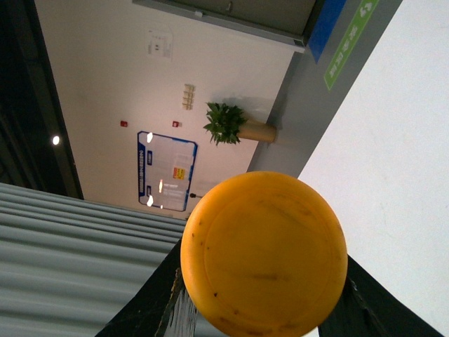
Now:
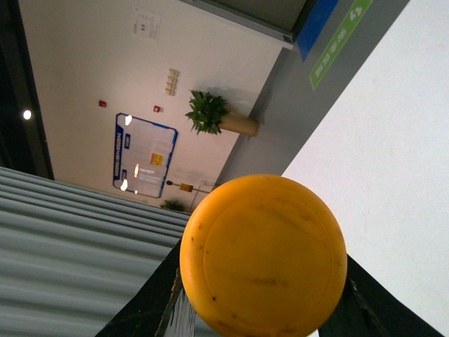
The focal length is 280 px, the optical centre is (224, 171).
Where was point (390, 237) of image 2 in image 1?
[411, 228]
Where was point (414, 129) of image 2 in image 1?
[426, 114]
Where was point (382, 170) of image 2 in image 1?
[397, 160]
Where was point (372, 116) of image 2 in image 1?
[383, 106]
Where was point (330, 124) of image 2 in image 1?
[342, 120]
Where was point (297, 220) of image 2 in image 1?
moved
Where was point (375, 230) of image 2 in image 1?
[395, 222]
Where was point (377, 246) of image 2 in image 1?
[398, 239]
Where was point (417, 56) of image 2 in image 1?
[423, 40]
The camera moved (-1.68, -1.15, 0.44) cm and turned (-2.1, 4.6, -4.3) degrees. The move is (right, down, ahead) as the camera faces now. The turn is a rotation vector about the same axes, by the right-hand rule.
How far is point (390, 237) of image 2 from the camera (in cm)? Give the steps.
In image 1: (411, 228)
Lens distortion: small
Corrected for the turn = (411, 228) rotated by (2.1, -4.6, 4.3) degrees = (375, 227)
Parallax in x = 375 - 390 = -15 px
Pixels from centre = 375 - 224 = 151 px
Depth = (focal length · move right - pixels from centre · move ahead) / parallax = (280 · (-1.68) - 151 · 0.44) / (-15) = (-470.4 - 66.44) / (-15) = -536.84 / (-15) = 35.8 cm
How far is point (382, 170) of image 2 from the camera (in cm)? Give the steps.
In image 1: (397, 160)
Lens distortion: small
Corrected for the turn = (397, 160) rotated by (2.1, -4.6, 4.3) degrees = (368, 162)
Parallax in x = 368 - 382 = -14 px
Pixels from centre = 368 - 224 = 144 px
Depth = (focal length · move right - pixels from centre · move ahead) / parallax = (280 · (-1.68) - 144 · 0.44) / (-14) = (-470.4 - 63.36) / (-14) = -533.76 / (-14) = 38.1 cm
